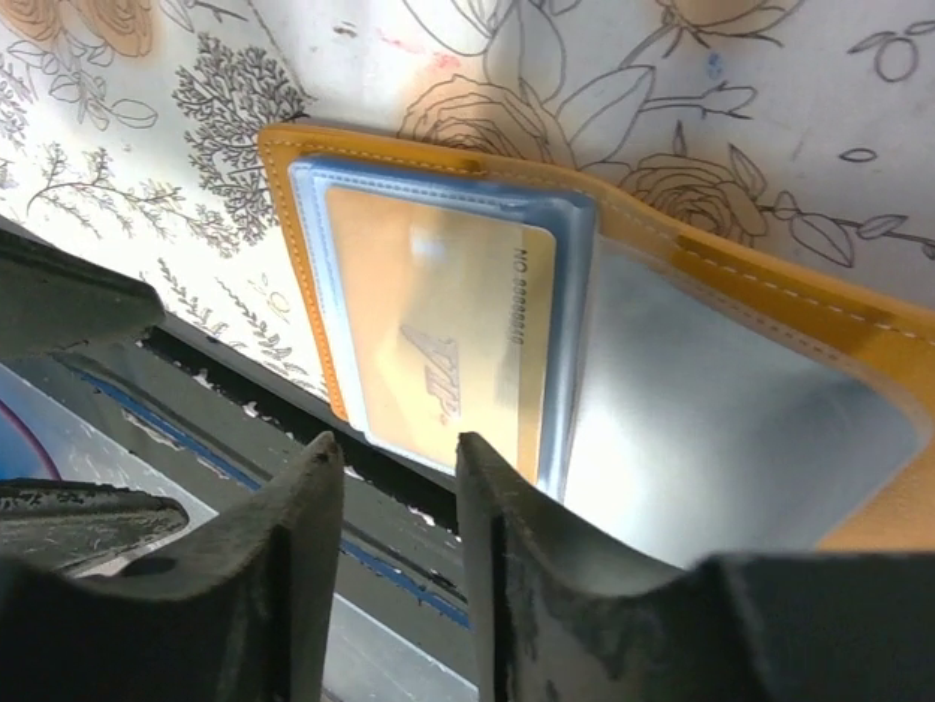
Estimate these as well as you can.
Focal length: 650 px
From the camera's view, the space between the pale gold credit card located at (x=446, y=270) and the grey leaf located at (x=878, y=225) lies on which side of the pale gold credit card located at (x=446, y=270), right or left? right
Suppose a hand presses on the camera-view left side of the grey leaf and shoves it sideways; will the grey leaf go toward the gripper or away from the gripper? away from the gripper
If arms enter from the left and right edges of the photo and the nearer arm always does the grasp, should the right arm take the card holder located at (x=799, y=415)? yes
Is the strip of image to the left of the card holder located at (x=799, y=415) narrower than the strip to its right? no
